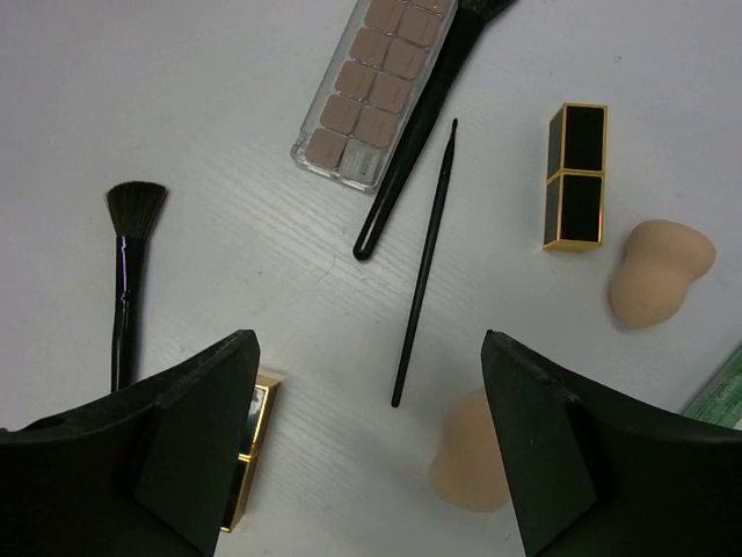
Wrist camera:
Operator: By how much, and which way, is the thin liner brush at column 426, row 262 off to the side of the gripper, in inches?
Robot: Right: 1.2 inches
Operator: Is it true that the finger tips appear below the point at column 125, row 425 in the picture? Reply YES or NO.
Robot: NO
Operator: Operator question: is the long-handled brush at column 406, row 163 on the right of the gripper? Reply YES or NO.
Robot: YES
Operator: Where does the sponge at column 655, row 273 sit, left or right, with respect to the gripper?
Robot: Right
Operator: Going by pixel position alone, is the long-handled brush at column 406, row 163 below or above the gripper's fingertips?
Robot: Above
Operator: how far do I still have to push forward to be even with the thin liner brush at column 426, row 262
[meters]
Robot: 0.087 meters
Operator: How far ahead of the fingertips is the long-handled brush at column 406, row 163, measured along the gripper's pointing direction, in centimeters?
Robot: 12.6 centimeters
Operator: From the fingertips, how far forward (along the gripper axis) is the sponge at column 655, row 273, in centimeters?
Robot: 6.2 centimeters
